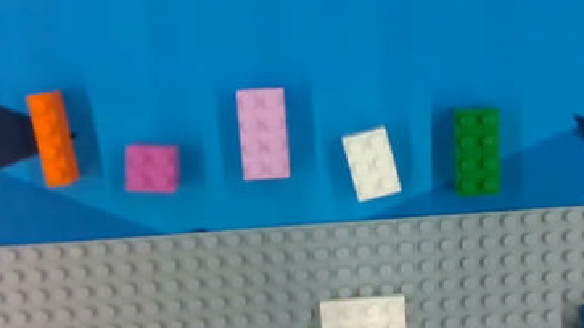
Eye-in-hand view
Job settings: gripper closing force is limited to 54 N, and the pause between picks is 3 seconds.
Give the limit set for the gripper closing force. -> The gripper closing force is limited to 54 N.
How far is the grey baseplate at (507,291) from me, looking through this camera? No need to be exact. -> Approx. 11 inches.
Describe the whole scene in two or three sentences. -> Orange, dark pink, light pink, white and green studded bricks are spread in a loose row on a blue surface. Below them is a grey studded baseplate with another white brick at the bottom edge of the view. Dark shapes show at the left and right edges, and shadows fall across the blue surface.
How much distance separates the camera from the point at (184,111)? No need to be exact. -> Approx. 11 inches.
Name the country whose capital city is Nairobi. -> Nairobi is the capital of Kenya.
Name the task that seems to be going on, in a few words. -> Placing toy bricks on a baseplate.
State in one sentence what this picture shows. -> Several colourful toy building bricks lie on a blue surface beside a grey studded baseplate.
